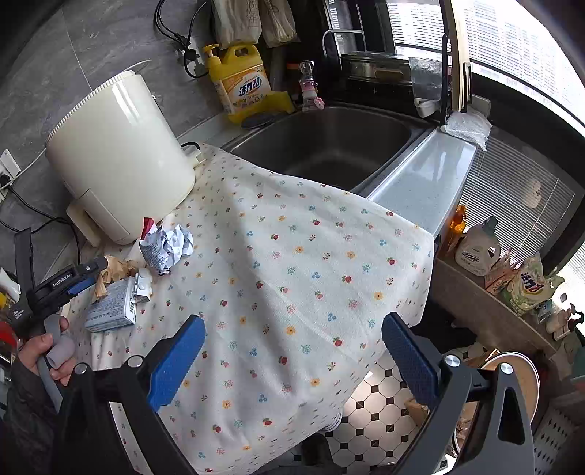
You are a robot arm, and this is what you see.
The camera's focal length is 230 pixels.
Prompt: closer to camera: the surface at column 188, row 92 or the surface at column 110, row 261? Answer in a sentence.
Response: Depth-wise, of the surface at column 188, row 92 and the surface at column 110, row 261, the nearer is the surface at column 110, row 261.

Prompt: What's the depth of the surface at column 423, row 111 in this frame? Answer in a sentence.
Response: Looking through the camera, the surface at column 423, row 111 is about 10.4 inches away.

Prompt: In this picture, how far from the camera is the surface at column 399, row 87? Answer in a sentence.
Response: The distance from the camera to the surface at column 399, row 87 is 13.7 inches.

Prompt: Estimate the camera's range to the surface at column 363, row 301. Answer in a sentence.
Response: The depth of the surface at column 363, row 301 is 7.1 inches.

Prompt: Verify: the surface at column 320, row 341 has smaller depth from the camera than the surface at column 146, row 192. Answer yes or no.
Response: yes

